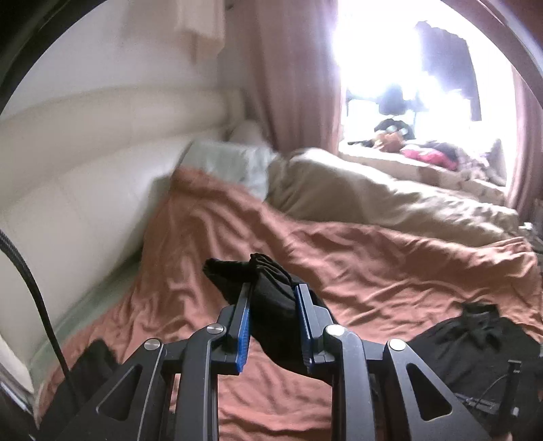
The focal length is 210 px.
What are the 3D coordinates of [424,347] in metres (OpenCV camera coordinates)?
(0.337, 0.246, 0.322)

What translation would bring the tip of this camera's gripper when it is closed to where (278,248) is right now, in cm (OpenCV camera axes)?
(2.0, 0.0, 46.5)

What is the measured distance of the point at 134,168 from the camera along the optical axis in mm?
623

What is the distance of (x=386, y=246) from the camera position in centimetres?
59.4

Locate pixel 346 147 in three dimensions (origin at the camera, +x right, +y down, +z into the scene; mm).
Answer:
(584, -700, 1461)

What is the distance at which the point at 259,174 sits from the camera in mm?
841

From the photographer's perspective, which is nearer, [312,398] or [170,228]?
[312,398]

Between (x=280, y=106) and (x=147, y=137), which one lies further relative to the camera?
(x=280, y=106)

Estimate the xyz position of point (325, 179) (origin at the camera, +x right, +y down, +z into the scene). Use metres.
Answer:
(0.216, -0.229, 0.800)

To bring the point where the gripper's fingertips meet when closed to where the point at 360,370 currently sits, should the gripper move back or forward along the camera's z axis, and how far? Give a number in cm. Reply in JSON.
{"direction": "back", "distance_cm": 8.2}

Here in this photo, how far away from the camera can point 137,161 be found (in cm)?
63.6

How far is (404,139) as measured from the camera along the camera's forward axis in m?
1.407

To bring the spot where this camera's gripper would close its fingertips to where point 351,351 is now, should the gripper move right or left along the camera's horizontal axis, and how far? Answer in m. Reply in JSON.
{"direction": "right", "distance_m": 0.027}

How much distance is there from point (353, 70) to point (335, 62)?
101.6 cm

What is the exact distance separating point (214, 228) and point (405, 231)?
2.341 feet

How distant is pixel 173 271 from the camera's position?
0.521 metres

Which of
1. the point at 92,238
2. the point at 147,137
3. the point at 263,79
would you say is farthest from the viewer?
the point at 263,79

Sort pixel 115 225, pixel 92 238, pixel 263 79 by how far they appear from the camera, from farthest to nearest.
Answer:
pixel 263 79 > pixel 115 225 > pixel 92 238

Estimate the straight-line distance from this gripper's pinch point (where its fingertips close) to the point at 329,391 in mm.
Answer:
326

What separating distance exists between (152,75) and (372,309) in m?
1.310

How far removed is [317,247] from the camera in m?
0.641

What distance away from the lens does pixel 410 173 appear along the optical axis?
1145 millimetres

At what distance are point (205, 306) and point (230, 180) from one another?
50.4cm

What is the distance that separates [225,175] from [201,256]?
0.390 metres

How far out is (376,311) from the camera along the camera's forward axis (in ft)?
1.472

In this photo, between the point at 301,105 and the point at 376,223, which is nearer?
the point at 376,223

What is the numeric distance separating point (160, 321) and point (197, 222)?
1.012ft
